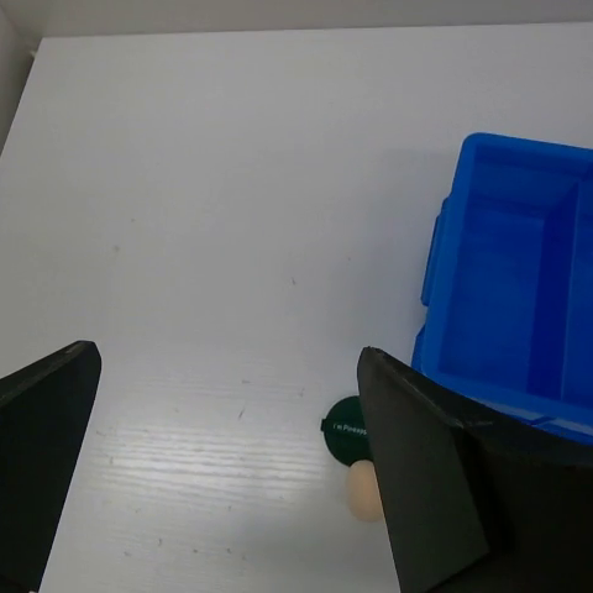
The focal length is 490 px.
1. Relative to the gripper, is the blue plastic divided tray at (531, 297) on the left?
no
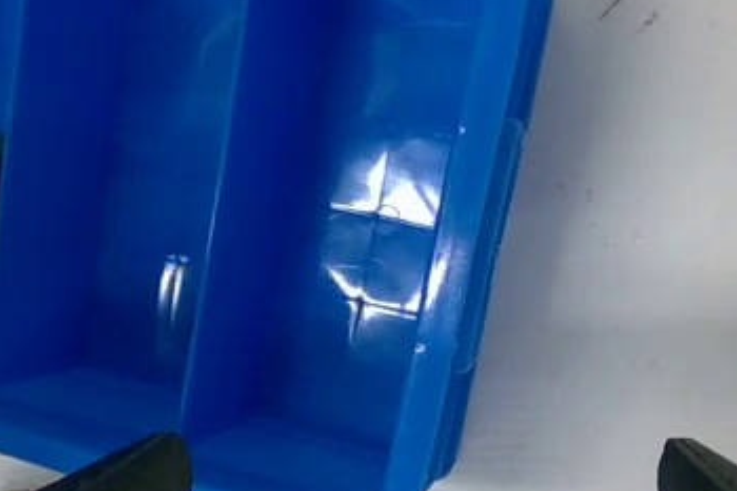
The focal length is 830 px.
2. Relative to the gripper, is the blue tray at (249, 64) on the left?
yes
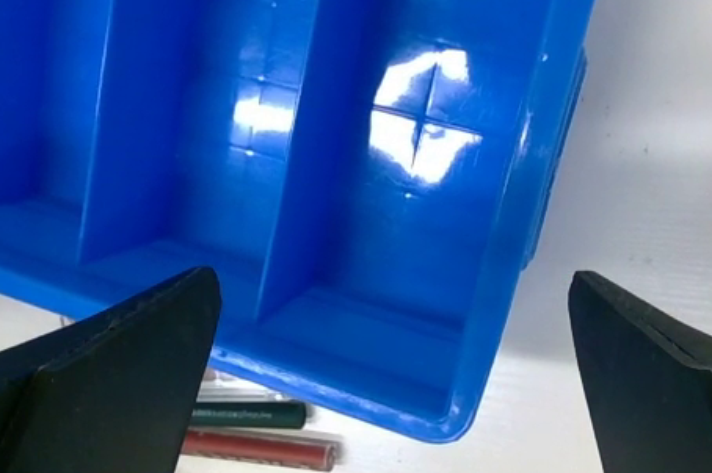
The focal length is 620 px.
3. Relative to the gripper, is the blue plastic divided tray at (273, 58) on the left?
yes
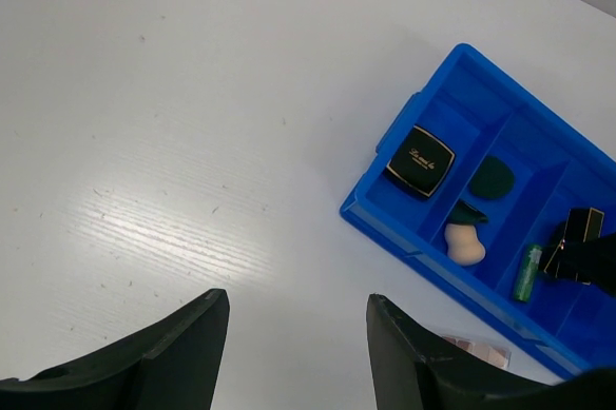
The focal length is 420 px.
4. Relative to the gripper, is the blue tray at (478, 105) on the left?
no
